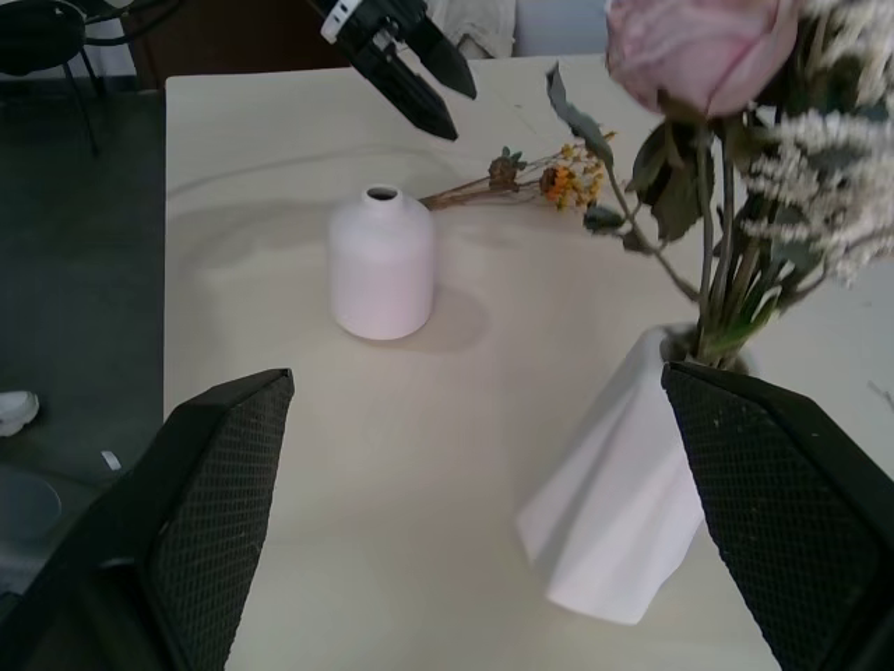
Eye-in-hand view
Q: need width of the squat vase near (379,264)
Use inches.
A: That'd be about 2.8 in.
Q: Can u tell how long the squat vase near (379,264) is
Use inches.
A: Somewhere around 4.1 in.
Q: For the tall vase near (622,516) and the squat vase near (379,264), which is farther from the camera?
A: The squat vase is more distant.
